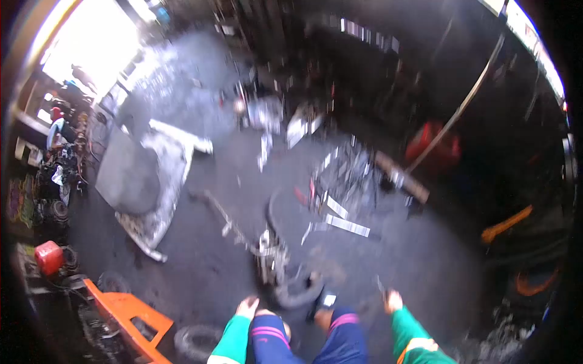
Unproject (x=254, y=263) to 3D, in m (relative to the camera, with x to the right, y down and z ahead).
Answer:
(-0.231, 0.525, 1.127)

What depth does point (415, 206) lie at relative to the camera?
1132 mm

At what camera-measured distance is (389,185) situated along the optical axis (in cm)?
116.4

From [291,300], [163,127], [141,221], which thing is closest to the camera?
[291,300]

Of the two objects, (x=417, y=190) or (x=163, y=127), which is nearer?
(x=417, y=190)

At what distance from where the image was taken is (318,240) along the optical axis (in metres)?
1.184

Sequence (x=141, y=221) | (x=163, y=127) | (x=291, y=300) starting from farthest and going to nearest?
(x=163, y=127), (x=141, y=221), (x=291, y=300)

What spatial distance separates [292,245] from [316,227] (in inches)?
7.77

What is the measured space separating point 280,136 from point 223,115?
0.569m

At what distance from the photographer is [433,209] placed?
108.7cm

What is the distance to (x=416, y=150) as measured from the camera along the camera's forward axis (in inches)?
40.49

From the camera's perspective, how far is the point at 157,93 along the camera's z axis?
5.771 ft

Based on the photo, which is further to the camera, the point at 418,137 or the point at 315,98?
the point at 315,98

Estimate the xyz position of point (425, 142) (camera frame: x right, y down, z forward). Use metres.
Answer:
(0.871, -0.261, 0.955)

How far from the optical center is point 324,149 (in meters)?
1.296

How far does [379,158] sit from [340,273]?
0.835 m

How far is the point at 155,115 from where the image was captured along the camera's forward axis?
5.567 ft

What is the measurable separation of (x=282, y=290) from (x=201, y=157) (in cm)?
109.7

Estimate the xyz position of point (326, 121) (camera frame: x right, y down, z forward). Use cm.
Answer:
(27.7, -45.7, 134.0)

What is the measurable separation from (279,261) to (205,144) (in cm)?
98.4

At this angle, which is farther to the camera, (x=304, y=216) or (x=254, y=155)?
(x=254, y=155)

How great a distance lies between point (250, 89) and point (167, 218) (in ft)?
4.090

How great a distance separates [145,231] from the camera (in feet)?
3.448
